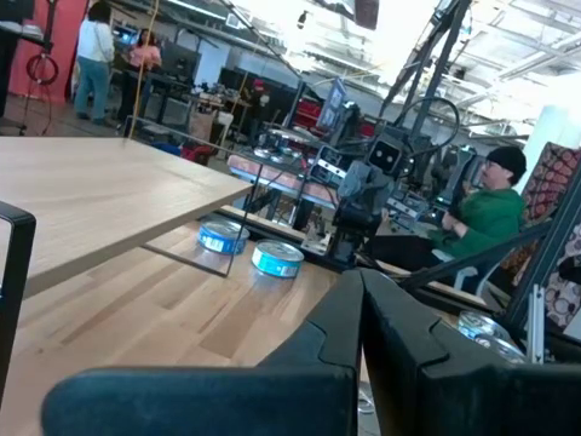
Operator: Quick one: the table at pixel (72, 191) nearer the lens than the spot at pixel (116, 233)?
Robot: no
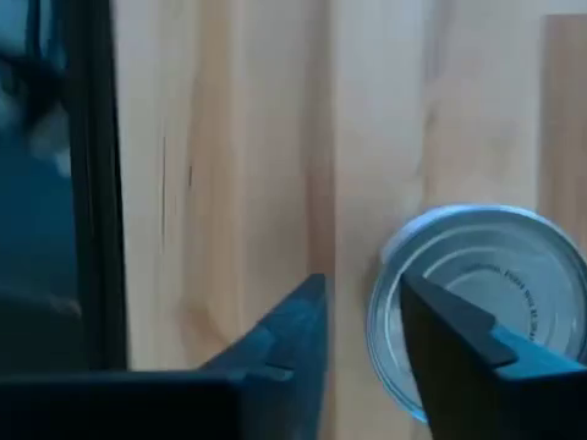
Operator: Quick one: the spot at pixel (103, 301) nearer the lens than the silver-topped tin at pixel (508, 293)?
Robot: no
